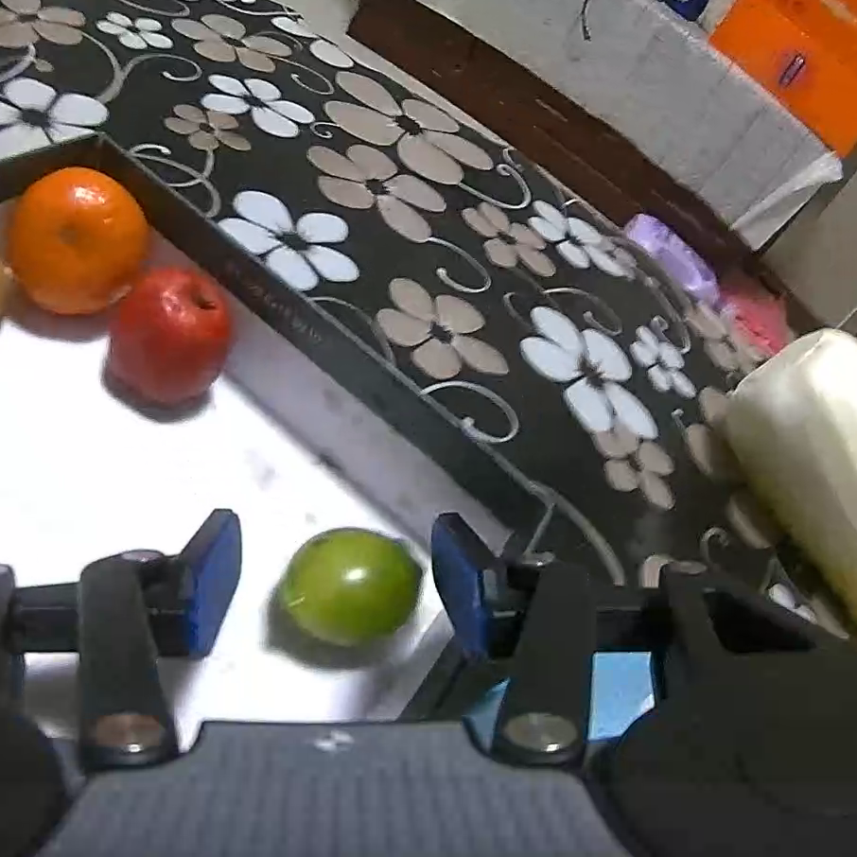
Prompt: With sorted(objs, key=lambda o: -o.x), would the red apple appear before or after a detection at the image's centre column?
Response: After.

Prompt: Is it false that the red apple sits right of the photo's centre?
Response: Yes.

